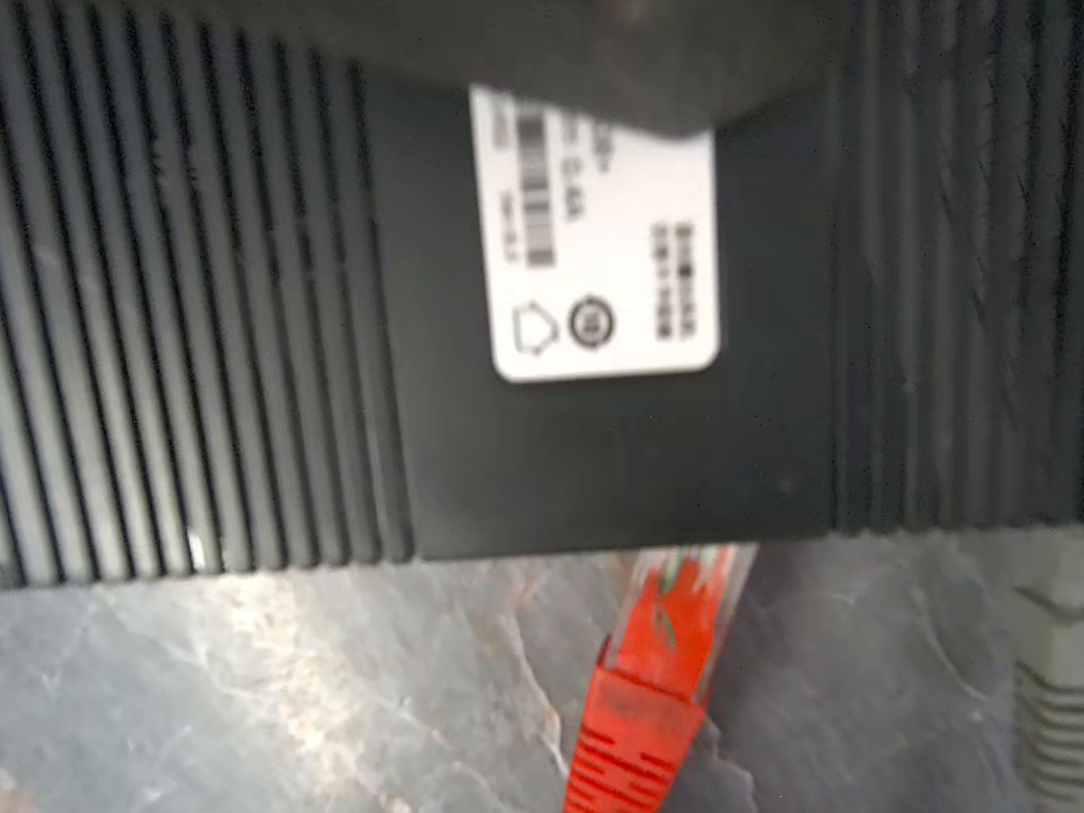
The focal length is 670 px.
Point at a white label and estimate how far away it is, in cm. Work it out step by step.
Location: (596, 197)
Edges: (482, 236), (714, 220)
Size in pixels = sqrt((714 - 482)^2 + (236 - 220)^2) = 233 px
Actual size ≈ 1.9 cm
Distance = focal length * actual size / size in pixels = 670 * 1.9 / 233 = 5.5 cm
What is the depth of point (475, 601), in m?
0.092
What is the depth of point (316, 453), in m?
0.059
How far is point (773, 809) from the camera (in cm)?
9.5
